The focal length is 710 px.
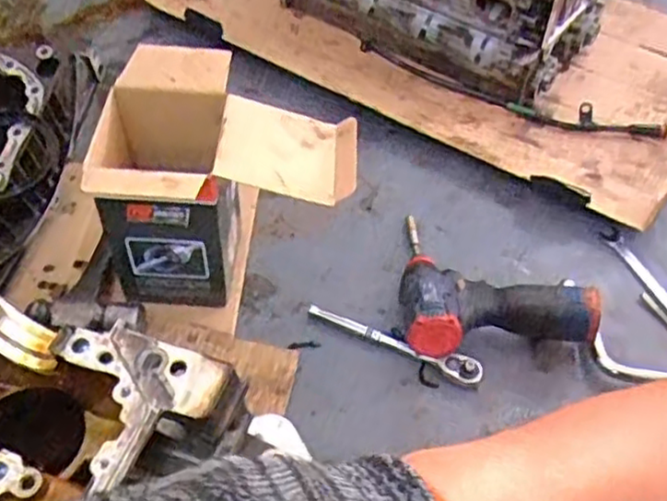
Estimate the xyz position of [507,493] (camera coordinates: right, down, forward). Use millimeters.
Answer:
(64, 90, 264)

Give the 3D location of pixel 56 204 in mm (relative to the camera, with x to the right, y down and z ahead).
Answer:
(-331, -54, 848)

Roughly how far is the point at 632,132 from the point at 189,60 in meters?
0.636

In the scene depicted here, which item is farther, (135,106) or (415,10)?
(415,10)

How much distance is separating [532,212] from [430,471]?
26.12 inches

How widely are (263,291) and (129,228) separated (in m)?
0.183

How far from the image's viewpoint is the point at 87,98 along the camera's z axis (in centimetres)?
87.3

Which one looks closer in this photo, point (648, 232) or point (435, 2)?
point (648, 232)

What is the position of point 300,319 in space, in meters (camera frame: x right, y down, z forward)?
(-0.036, 0.076, 0.792)

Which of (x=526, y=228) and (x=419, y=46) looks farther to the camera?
(x=419, y=46)

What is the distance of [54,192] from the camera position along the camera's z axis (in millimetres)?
841

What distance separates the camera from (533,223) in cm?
87.8

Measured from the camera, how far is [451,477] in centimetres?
26.8

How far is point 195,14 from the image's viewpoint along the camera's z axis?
41.62 inches

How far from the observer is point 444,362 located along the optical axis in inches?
29.03

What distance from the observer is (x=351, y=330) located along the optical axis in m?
0.771

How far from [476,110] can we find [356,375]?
1.525 ft

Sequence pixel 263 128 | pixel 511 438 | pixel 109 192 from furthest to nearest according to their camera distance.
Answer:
pixel 263 128
pixel 109 192
pixel 511 438

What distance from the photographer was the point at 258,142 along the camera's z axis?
2.163 feet

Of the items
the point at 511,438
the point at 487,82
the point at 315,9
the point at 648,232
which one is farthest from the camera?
the point at 315,9

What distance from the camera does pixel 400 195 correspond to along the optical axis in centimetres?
91.9

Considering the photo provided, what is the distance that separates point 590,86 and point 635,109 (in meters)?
0.129

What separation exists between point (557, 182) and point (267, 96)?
43.7 cm
